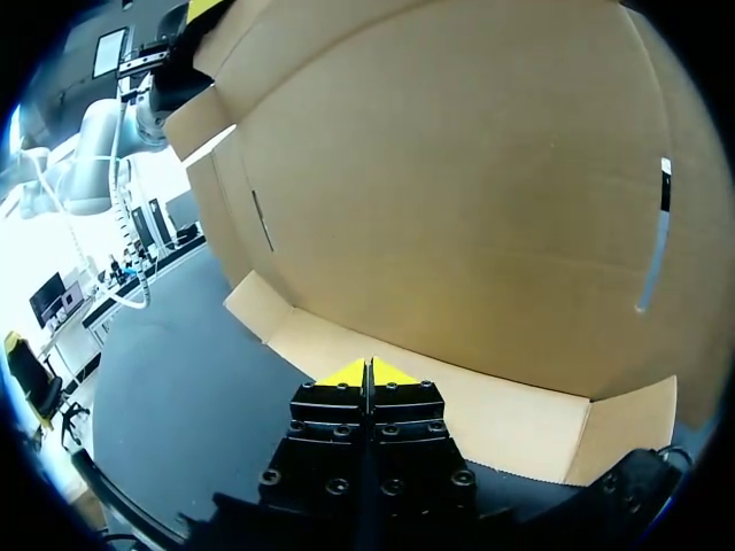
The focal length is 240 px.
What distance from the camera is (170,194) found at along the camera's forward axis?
6.826 ft

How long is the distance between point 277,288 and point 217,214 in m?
0.080

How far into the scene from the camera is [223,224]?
6.63 inches

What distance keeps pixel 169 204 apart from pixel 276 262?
3.058 meters

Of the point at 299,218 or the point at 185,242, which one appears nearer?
the point at 299,218

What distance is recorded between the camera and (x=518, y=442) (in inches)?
2.52

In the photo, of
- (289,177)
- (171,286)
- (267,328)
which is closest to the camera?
(289,177)

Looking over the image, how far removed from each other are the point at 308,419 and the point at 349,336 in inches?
2.90

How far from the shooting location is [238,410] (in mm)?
106

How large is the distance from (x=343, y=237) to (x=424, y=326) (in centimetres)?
5.4

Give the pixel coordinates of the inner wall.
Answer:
(459, 195)

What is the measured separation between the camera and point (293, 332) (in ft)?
0.526

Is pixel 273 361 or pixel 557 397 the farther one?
pixel 273 361

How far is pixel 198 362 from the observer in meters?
0.146

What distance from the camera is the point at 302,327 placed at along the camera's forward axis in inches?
6.38

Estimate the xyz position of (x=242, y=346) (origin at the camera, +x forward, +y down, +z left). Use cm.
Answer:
(15.7, 5.2, 9.4)

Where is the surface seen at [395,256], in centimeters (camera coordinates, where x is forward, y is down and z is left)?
(9.5, -0.8, -1.0)

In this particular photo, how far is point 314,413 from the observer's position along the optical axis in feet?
0.238
